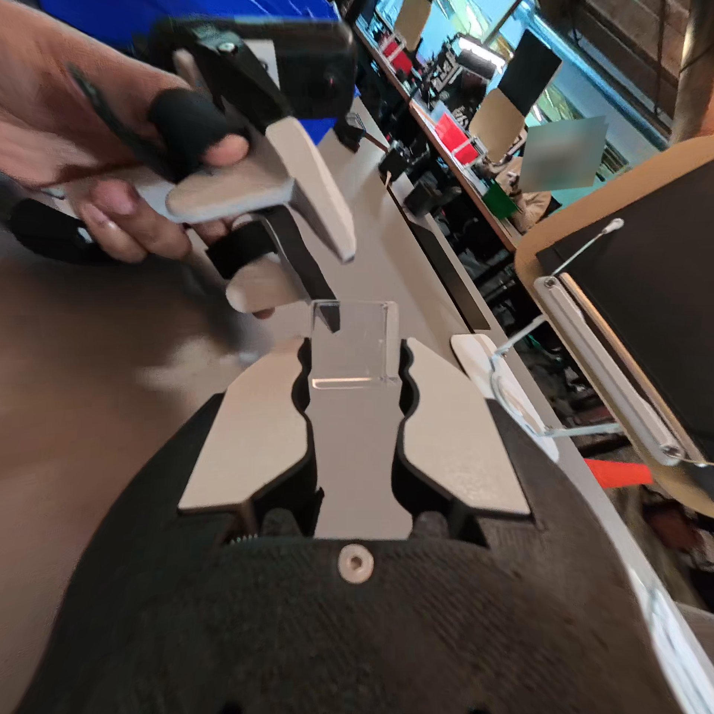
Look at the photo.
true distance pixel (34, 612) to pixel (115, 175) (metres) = 0.180
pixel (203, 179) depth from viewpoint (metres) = 0.115
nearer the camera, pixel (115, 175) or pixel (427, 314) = pixel (115, 175)
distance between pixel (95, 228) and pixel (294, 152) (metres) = 0.102
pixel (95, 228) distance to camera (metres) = 0.138
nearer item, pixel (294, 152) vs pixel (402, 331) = pixel (294, 152)
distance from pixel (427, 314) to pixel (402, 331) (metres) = 0.087
